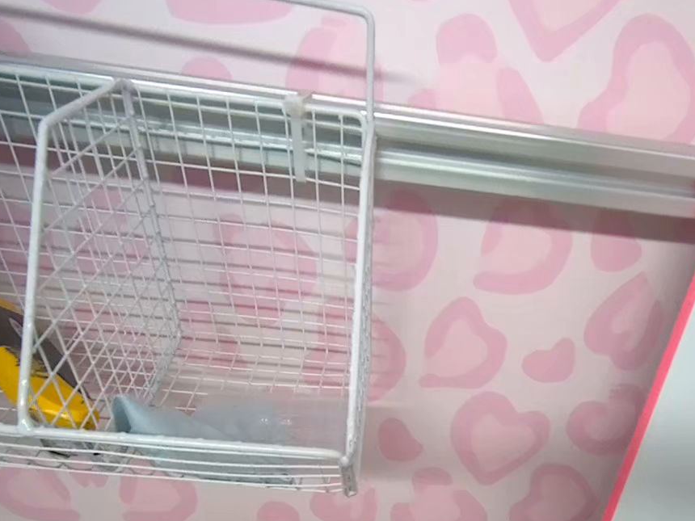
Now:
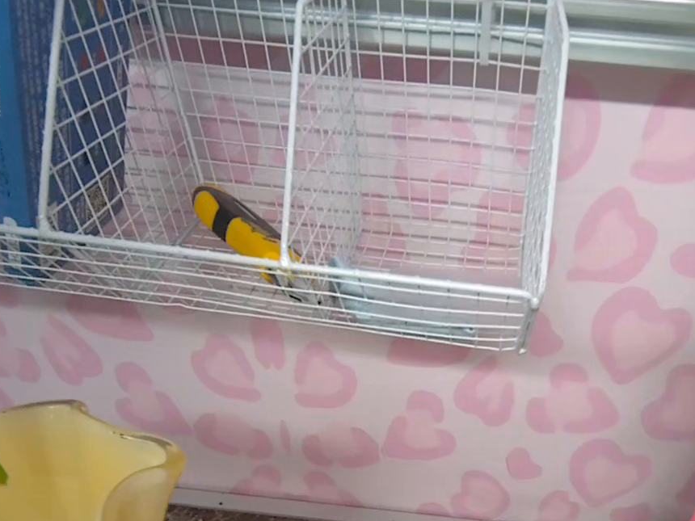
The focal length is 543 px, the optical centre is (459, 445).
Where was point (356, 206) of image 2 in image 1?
[174, 312]
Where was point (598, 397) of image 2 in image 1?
[464, 499]
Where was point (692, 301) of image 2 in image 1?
[546, 404]
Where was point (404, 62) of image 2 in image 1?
[210, 174]
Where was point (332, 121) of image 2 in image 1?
[132, 224]
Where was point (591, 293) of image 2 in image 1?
[446, 399]
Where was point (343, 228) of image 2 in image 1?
[159, 335]
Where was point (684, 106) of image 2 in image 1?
[518, 223]
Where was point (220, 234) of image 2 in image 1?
out of view
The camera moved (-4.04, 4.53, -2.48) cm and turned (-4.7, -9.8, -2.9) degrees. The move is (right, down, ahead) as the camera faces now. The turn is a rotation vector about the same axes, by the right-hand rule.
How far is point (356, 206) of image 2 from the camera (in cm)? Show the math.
In image 1: (174, 312)
Lens distortion: small, but non-square pixels can throw off triangulation
Estimated depth: about 39.4 cm
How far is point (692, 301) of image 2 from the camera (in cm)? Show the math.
In image 1: (546, 404)
Lens distortion: small, but non-square pixels can throw off triangulation
Estimated depth: about 40.6 cm
